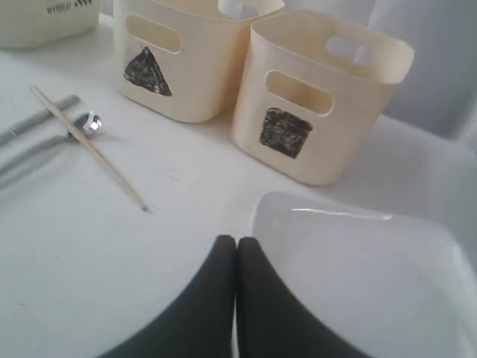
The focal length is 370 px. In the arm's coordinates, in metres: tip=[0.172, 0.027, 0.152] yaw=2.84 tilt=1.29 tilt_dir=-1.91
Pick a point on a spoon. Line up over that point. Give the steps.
Spoon: pixel (90, 123)
Spot straight below the gripper: below the picture
Offset right in the picture ≈ -0.145 m
Offset up in the picture ≈ 0.293 m
Picture right, in the arm's axes = (cos(yaw), sin(yaw)) = (cos(2.84), sin(2.84)) = (-0.955, 0.297)
Picture up, in the arm's axes = (-sin(yaw), cos(yaw)) = (-0.297, -0.955)
Move = offset right × picture right + offset up × picture up = -0.145 × (-0.955, 0.297) + 0.293 × (-0.297, -0.955) = (0.051, -0.323) m
Target = tip + move = (0.172, 0.027) + (0.051, -0.323) = (0.223, -0.296) m
Distance to move = √(0.051² + (-0.323)²) = 0.327 m
Lined up before the move (within 0.02 m)? 0.327 ≥ 0.02, so no
